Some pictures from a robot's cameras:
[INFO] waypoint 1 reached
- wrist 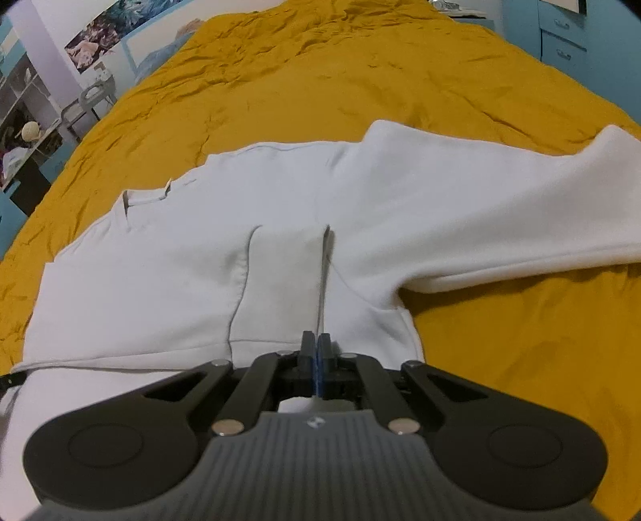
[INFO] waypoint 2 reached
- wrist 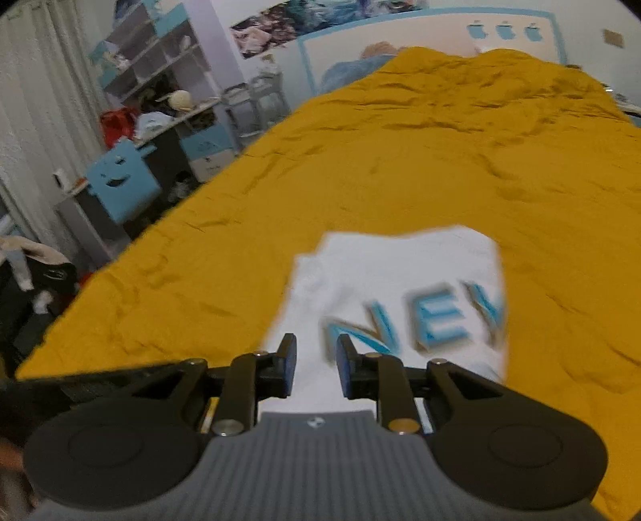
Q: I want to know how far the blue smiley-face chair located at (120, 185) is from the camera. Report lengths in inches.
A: Approximately 59.4 inches.
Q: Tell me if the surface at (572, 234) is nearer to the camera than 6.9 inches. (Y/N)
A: N.
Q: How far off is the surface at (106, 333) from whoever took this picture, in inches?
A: Roughly 17.2 inches.
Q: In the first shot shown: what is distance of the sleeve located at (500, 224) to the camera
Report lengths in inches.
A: I'd say 5.8 inches.
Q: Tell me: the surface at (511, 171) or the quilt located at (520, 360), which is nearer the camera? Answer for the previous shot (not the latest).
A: The closer one is the quilt located at (520, 360).
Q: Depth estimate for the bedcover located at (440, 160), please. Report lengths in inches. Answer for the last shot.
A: That's 22.5 inches.
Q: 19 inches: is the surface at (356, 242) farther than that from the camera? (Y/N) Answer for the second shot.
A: N.
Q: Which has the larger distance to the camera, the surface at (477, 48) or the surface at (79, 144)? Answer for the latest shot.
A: The surface at (79, 144), it's more distant.
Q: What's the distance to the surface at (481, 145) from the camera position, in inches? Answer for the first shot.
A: I'd estimate 8.2 inches.
